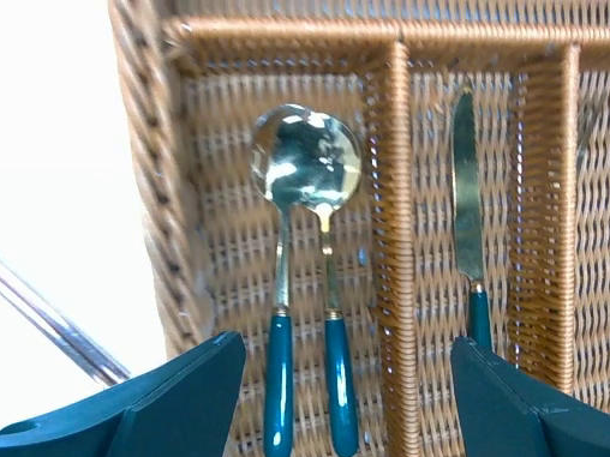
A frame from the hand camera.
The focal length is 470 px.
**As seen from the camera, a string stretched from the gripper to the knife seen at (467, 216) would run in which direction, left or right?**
Right

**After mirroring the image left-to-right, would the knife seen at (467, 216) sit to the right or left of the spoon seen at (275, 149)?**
Left

